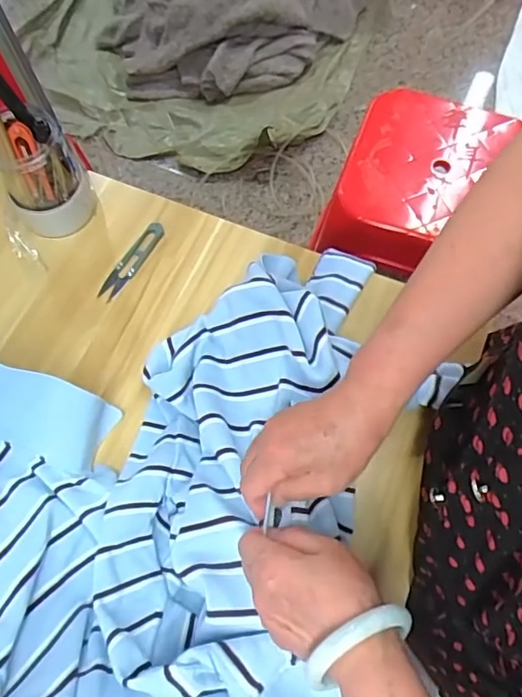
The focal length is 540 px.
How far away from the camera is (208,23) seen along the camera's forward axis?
1.571m

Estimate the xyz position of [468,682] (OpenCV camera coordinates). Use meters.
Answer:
(0.155, 0.249, 0.402)

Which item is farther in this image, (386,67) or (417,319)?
(386,67)

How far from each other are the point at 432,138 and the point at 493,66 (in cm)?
105.1

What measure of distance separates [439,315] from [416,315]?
1.3 cm

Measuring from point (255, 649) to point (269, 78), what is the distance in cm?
160.8

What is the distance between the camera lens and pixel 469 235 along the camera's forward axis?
1.033ft

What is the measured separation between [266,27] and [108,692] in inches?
65.98

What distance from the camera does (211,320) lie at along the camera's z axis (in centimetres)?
50.2

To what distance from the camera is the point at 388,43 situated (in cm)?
175.3

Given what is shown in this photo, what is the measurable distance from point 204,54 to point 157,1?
20.3cm

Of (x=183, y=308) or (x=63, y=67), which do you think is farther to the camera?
(x=63, y=67)

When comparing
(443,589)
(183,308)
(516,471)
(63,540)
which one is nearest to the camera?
(516,471)

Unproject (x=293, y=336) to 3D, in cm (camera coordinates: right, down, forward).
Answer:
(2.7, -1.0, 44.6)

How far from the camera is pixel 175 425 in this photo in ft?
1.665

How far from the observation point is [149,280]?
0.592 meters

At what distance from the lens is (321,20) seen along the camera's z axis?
164.7 cm

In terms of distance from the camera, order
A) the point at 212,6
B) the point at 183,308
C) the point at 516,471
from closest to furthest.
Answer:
the point at 516,471 < the point at 183,308 < the point at 212,6

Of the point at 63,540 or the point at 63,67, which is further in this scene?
the point at 63,67

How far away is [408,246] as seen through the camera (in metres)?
0.901

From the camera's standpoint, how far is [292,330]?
447 millimetres

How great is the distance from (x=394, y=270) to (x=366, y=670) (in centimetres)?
72.5

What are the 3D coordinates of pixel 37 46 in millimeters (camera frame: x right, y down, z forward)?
(-694, -939, 1678)
